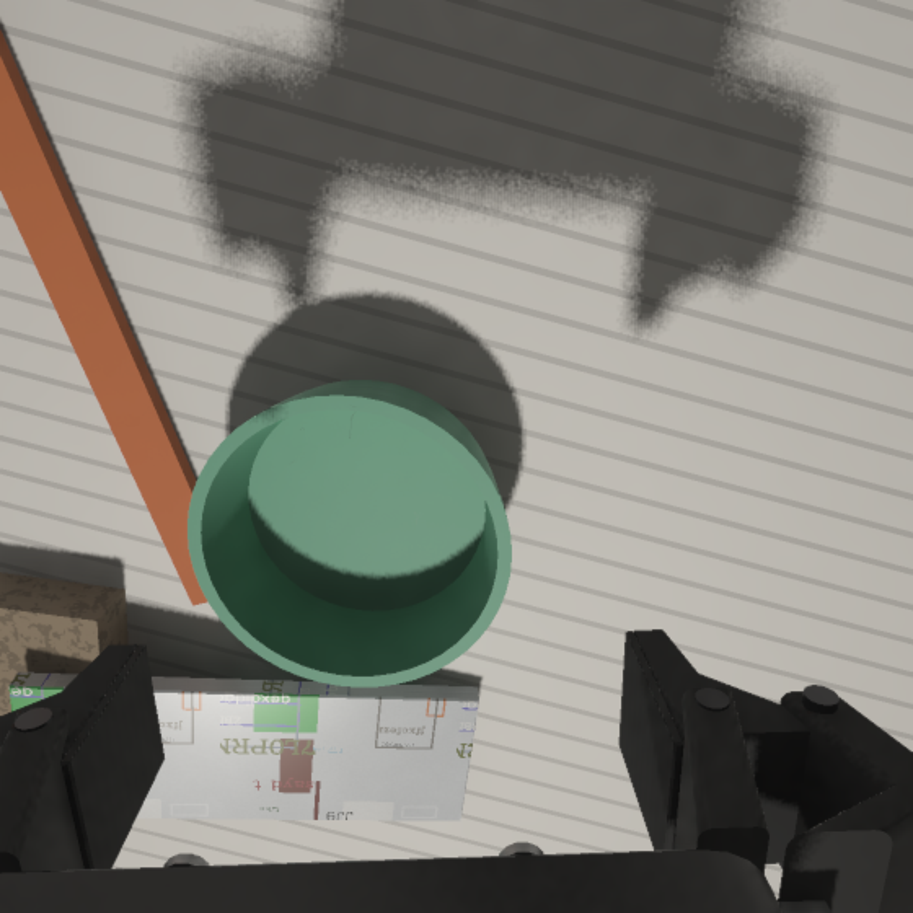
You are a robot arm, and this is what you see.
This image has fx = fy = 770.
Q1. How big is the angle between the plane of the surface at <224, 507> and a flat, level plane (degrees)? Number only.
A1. 82

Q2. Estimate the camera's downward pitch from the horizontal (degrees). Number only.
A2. 69

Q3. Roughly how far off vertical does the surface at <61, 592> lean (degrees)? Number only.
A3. 0

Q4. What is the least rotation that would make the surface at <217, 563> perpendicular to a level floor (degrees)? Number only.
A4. 7

